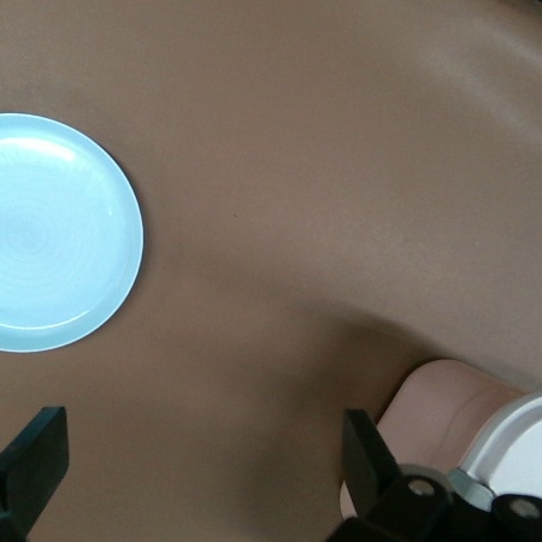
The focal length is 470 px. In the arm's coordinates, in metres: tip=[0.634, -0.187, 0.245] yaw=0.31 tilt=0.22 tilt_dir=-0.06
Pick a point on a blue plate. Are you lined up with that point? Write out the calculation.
Blue plate: at (17, 234)
Going straight down, the gripper lands at: (163, 284)
Offset right in the image ≈ -0.113 m
Offset up in the image ≈ 0.049 m
Image right, in the arm's axes = (cos(yaw), sin(yaw)) = (cos(0.31), sin(0.31)) = (0.952, 0.305)
Image up, in the arm's axes = (-sin(yaw), cos(yaw)) = (-0.305, 0.952)
Move = offset right × image right + offset up × image up = -0.113 × (0.952, 0.305) + 0.049 × (-0.305, 0.952) = (-0.123, 0.012) m
New position = tip + move = (0.634, -0.187) + (-0.123, 0.012) = (0.511, -0.175) m
Length of the move = √((-0.123)² + 0.012²) = 0.124 m
Lined up (within 0.02 m)? 0.124 ≥ 0.02, so no
